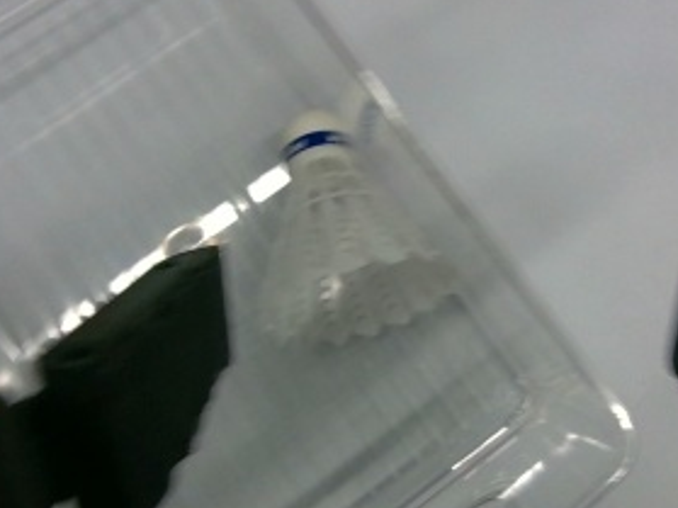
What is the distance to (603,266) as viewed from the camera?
19.5cm

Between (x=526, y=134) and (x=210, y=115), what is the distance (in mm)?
127

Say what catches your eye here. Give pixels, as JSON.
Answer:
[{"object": "clear plastic box", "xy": [71, 113]}, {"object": "white shuttlecock", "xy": [339, 258]}]

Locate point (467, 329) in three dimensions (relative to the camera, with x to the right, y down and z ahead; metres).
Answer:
(0.049, 0.029, 0.197)

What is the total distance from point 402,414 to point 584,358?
0.073 metres

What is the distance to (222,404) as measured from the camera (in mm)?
203

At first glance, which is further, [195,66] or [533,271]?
[195,66]

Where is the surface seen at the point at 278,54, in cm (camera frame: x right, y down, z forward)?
(-2.4, -8.1, 21.9)

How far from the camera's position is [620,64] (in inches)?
8.07

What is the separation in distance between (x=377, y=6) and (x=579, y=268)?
5.29 inches

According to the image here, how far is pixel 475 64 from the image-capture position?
21.0 cm

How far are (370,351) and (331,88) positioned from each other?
10.5 cm

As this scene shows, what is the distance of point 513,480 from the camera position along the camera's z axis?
0.620 feet

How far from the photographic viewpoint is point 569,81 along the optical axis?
0.675 ft

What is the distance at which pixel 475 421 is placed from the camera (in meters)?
0.193

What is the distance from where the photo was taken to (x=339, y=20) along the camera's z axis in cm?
21.8

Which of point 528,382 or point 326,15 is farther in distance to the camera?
point 326,15
